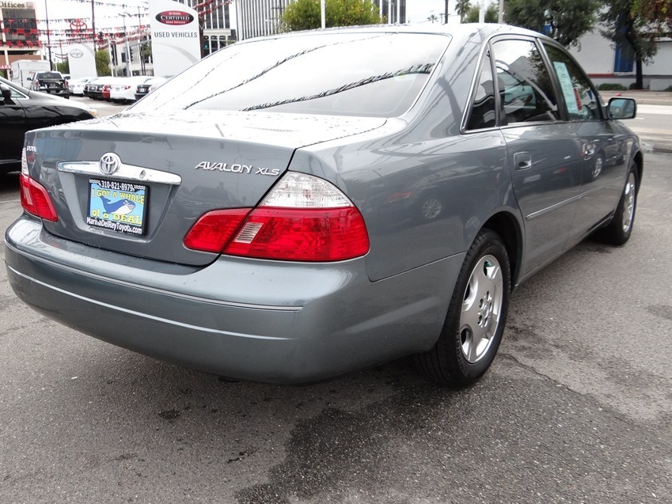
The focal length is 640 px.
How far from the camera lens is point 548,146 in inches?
132

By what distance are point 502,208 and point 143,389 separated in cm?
182

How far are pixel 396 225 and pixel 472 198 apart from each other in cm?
54

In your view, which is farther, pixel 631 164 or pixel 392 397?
pixel 631 164

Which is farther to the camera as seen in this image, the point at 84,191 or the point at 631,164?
the point at 631,164

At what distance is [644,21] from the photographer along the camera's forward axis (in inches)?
665

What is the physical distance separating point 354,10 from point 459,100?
138 feet

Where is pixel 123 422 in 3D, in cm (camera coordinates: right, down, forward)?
(-88, 71, 267)

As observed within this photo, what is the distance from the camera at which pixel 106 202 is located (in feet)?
7.79

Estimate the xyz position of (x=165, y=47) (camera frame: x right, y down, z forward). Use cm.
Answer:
(-704, -844, 2596)

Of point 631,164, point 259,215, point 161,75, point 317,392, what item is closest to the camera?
point 259,215

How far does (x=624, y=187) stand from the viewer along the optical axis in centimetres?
496

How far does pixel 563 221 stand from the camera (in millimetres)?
3673

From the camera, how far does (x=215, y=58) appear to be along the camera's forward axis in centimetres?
363

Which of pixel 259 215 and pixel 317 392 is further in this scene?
pixel 317 392

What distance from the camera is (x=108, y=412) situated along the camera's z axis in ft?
9.00

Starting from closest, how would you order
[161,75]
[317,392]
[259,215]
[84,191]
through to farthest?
[259,215] → [84,191] → [317,392] → [161,75]

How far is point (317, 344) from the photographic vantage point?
206 cm

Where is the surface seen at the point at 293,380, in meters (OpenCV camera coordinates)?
(-0.14, 0.43, 2.14)

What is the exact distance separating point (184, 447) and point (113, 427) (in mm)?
353

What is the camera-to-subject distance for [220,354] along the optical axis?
212 cm

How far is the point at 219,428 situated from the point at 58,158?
4.17 ft

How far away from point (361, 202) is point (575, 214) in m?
2.25
